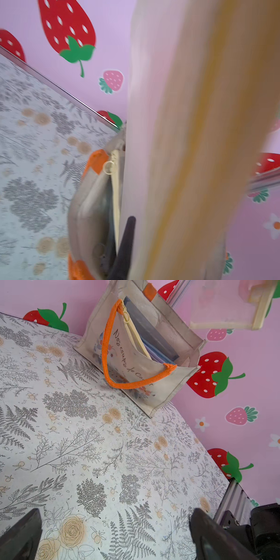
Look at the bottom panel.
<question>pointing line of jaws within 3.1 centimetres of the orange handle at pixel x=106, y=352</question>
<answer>no</answer>
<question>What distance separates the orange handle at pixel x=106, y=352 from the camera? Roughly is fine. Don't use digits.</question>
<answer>forty centimetres</answer>
